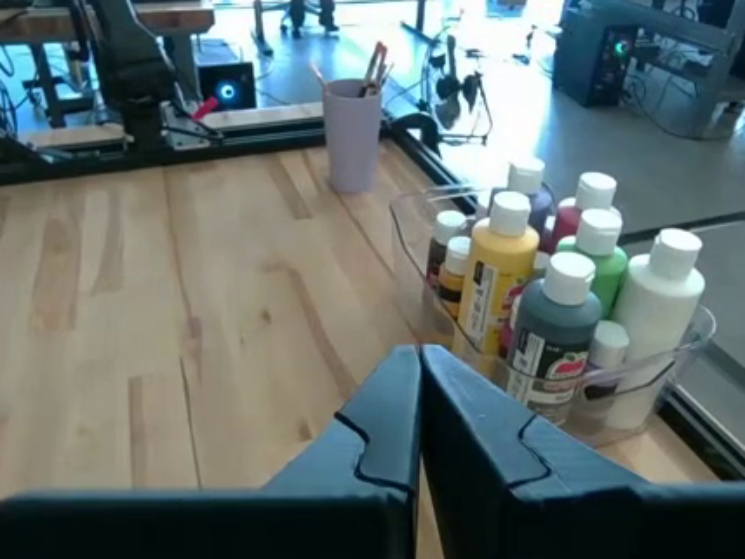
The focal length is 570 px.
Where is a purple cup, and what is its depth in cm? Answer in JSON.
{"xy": [352, 114], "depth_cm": 68.4}
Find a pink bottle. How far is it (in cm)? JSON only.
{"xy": [596, 188], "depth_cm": 42.1}
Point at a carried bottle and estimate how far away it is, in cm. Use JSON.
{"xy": [599, 223], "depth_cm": 37.5}
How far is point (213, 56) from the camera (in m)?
2.10
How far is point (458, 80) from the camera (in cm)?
262.8
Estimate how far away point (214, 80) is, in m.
2.03
